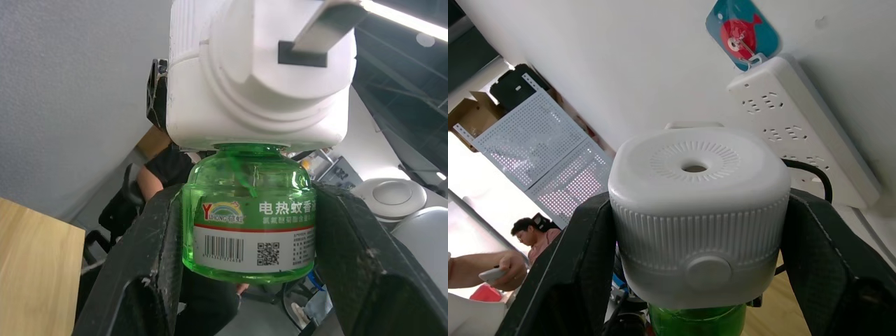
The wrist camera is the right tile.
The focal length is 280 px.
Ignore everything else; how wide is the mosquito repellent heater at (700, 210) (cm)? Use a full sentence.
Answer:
Width-wise, the mosquito repellent heater at (700, 210) comes in at 4.9 cm.
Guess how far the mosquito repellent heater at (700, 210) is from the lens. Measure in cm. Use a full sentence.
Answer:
The distance between the lens and the mosquito repellent heater at (700, 210) is 7.1 cm.
